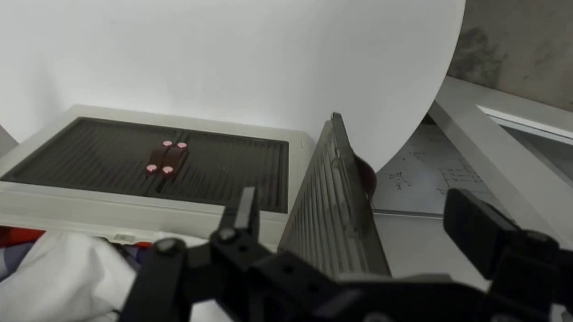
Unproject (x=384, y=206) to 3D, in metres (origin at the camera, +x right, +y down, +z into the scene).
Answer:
(0.278, 0.130, 0.960)

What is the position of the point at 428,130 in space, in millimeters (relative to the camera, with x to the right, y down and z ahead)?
(553, -120, 1314)

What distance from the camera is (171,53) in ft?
1.958

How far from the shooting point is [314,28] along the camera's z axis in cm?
56.5

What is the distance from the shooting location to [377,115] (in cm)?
65.1

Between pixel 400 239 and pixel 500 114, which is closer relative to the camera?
pixel 400 239

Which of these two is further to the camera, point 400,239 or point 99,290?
point 400,239

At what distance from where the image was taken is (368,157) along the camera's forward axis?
27.86 inches

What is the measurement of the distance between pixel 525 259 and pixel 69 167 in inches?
22.40

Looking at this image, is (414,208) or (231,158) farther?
(414,208)

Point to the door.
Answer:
(329, 203)

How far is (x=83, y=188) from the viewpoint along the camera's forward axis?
18.57 inches

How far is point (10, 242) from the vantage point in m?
0.445

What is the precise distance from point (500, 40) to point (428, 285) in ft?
4.763

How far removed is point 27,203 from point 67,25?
1.049ft

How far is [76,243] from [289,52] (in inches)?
16.88

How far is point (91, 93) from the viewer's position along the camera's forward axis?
2.122 feet

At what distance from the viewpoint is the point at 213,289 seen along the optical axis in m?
0.113
